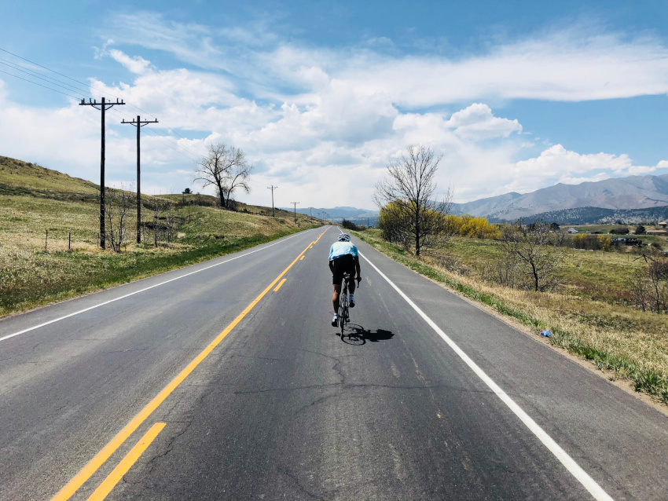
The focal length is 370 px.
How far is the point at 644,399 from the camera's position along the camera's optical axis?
4.38 m

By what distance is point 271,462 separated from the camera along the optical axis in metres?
3.04

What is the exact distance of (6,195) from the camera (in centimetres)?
4475

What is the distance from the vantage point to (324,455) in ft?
10.4

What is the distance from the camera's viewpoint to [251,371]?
4.99m

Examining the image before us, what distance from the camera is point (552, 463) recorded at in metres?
3.10

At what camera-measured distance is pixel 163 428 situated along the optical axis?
3562 millimetres

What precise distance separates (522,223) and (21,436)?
2411 cm

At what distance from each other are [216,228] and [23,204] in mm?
20754

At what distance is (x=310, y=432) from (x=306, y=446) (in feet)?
0.74

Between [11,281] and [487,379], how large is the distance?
1435cm

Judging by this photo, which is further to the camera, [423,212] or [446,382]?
[423,212]

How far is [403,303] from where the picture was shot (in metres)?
9.89

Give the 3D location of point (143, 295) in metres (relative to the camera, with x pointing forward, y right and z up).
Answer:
(10.75, -5.53, -1.31)

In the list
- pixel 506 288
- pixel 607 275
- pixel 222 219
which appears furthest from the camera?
pixel 222 219

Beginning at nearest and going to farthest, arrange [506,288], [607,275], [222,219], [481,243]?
[506,288] < [607,275] < [222,219] < [481,243]

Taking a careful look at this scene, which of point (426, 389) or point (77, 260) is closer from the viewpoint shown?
point (426, 389)

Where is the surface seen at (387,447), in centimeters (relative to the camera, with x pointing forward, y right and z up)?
(329, 48, -176)

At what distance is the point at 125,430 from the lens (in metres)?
3.52

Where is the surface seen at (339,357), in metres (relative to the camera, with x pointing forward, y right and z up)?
(5.64, 0.09, -1.64)

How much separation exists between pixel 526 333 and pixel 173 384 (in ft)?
21.3

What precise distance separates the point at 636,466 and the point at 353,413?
2454mm

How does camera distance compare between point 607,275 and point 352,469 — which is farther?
point 607,275
